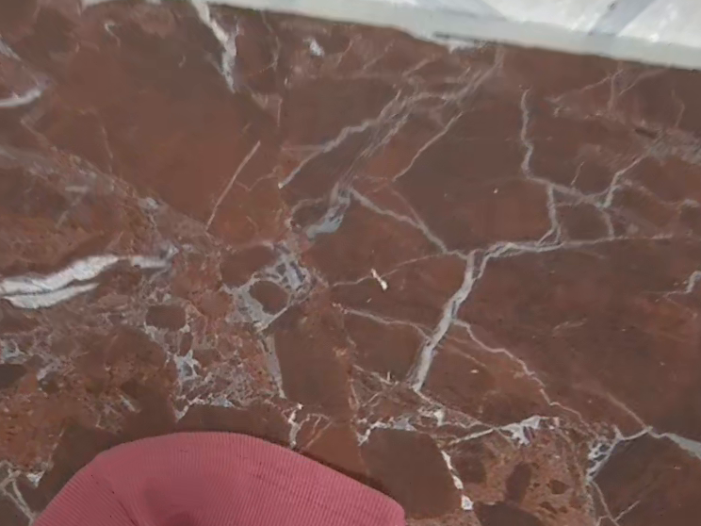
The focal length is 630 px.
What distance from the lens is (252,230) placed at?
1.137ft

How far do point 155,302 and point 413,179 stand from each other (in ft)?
0.518

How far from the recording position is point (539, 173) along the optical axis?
1.341ft

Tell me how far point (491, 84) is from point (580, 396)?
0.177 meters

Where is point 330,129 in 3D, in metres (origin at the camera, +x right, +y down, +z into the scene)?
(-0.016, -0.068, 0.387)

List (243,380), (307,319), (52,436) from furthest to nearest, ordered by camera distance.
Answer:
(307,319) → (243,380) → (52,436)

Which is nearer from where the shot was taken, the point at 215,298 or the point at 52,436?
the point at 52,436

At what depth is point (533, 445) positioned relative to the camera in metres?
0.338

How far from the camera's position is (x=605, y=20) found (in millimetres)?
486

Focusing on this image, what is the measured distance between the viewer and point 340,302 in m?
0.342

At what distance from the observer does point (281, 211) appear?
1.167ft

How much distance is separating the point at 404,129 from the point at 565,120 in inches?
3.71

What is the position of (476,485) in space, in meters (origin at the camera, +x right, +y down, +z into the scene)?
(0.057, 0.101, 0.320)

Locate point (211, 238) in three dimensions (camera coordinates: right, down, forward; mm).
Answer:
(-74, -12, 338)

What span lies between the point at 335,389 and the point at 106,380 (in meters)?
0.114

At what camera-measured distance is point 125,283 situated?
1.028 ft

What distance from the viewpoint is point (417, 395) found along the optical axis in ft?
1.090

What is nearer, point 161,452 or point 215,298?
point 161,452

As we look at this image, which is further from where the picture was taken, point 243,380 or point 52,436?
point 243,380

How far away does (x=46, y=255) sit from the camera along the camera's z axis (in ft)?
1.010

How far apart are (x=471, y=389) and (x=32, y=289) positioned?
0.746 ft

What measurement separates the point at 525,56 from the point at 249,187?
18.8 cm

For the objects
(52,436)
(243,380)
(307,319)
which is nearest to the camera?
(52,436)
